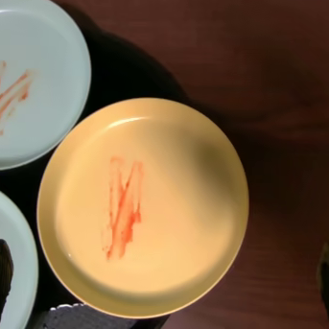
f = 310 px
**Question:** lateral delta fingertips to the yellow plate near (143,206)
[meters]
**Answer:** left 0.017 meters

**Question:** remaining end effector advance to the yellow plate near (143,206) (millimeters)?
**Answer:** about 159 millimeters

